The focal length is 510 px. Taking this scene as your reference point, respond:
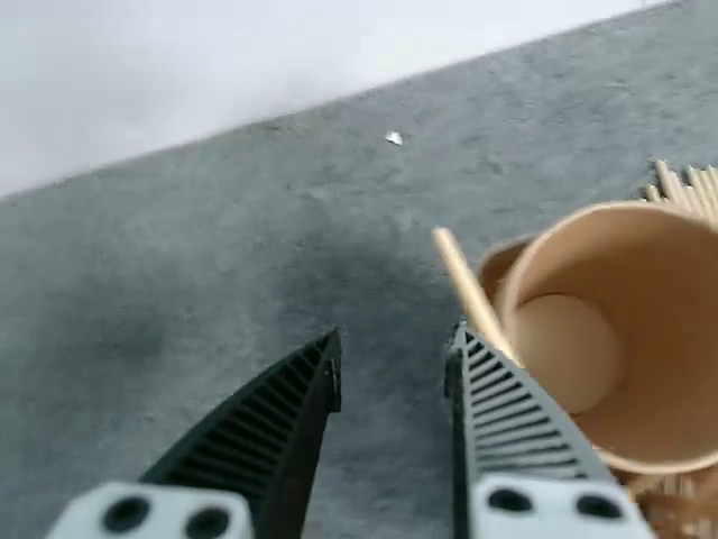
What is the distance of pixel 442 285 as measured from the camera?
0.329 metres

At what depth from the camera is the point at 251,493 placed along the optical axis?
8.3cm

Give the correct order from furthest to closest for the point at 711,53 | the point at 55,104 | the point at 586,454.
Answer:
1. the point at 711,53
2. the point at 55,104
3. the point at 586,454

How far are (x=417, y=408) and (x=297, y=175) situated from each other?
18.4 centimetres

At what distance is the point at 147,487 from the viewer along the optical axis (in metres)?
0.078

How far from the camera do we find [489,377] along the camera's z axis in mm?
106

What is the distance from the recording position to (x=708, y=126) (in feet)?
1.106

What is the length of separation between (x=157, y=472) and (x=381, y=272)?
261 millimetres

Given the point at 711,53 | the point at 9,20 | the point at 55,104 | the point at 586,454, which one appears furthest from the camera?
the point at 711,53

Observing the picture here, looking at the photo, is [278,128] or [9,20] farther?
[278,128]

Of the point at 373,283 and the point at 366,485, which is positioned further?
the point at 373,283

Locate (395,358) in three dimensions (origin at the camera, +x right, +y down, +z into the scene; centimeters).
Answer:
(2.4, 5.6, 31.8)

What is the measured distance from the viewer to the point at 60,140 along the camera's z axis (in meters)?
0.352

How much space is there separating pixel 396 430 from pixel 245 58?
0.842ft

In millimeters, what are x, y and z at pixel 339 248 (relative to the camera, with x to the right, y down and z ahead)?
(-12, -14, 348)

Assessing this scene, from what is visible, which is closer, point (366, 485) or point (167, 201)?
point (366, 485)

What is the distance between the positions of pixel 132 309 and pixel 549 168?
0.989ft

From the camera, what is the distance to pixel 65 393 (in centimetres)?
34.0

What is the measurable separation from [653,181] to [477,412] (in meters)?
0.303

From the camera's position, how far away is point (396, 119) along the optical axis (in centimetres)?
37.5

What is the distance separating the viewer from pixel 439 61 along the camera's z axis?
1.255ft

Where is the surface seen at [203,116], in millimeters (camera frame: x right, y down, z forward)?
(-112, -112, 371)

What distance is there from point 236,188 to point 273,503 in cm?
31.7
